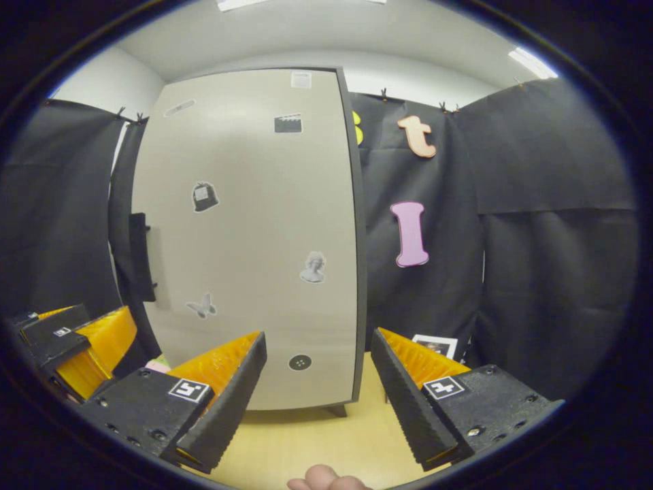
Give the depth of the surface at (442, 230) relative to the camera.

900 millimeters.

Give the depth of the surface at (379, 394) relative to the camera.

459 millimeters.

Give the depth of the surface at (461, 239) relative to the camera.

896 millimeters.

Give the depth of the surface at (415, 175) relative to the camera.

914 millimeters.

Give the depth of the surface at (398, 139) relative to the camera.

922 millimeters.

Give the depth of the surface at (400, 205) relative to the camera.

903 millimeters.

